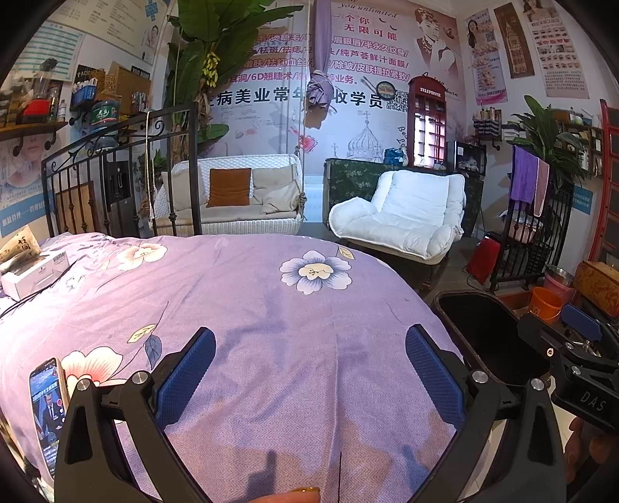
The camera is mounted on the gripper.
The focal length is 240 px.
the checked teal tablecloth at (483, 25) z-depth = no checked teal tablecloth in this image
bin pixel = (484, 337)
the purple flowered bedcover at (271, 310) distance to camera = 35.9 centimeters
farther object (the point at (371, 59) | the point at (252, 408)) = the point at (371, 59)
